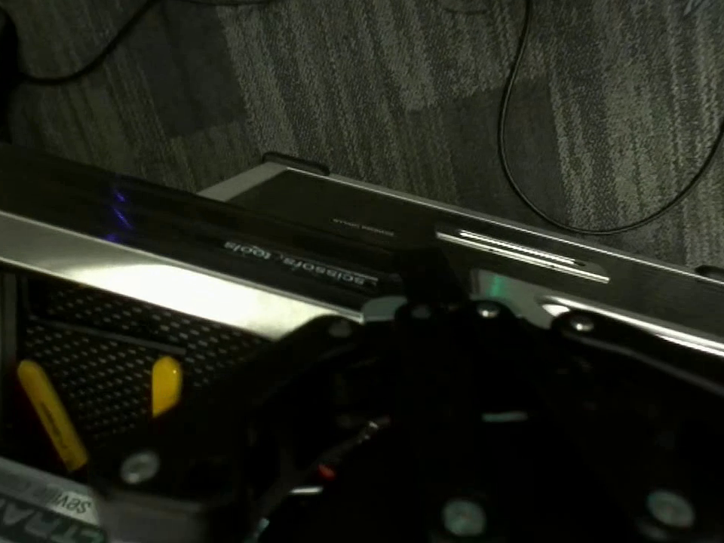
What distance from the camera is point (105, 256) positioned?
170 mm

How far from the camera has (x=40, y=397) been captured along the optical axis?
0.850 ft

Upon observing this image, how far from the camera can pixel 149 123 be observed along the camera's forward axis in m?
1.047

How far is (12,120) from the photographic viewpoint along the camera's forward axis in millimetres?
1091

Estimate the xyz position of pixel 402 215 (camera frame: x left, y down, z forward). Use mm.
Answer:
(-51, -72, 705)

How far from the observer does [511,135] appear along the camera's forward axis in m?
0.950

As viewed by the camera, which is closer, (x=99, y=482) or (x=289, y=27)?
(x=99, y=482)

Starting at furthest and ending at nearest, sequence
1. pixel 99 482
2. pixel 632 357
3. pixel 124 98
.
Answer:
1. pixel 124 98
2. pixel 632 357
3. pixel 99 482

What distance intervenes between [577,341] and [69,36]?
1.172 metres

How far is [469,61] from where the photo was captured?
926 millimetres

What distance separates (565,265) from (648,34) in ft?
1.559

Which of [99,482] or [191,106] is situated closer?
[99,482]

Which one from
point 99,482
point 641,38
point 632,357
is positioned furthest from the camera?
point 641,38

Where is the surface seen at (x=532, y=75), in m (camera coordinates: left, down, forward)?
(-0.282, -0.325, 0.917)

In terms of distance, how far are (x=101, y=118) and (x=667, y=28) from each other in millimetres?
1006

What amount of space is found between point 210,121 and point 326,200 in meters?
0.451

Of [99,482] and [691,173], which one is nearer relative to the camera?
[99,482]

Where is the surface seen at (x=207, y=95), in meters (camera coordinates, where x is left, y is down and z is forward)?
(0.289, -0.328, 1.013)

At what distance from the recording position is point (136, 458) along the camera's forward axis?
87 mm

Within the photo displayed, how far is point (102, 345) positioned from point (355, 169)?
800 mm

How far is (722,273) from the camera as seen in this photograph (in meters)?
0.795

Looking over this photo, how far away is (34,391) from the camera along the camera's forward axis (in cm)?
25.9

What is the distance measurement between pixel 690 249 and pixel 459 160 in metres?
0.421
